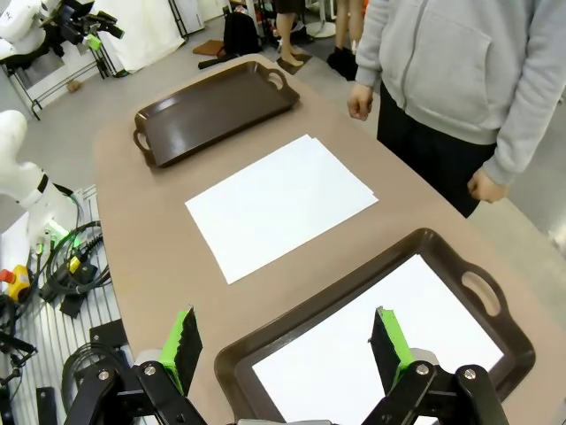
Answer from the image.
**Measure the width of the paper sheet at pixel (295,194) from the image.**
Close to 29.4 centimetres.

**i need the depth for the white sheet at pixel (323,376)**
39.2 centimetres.

**From where the camera stands, is the brown tray at pixel (242,96) or the paper sheet at pixel (295,194) closer?**
Closer: the paper sheet

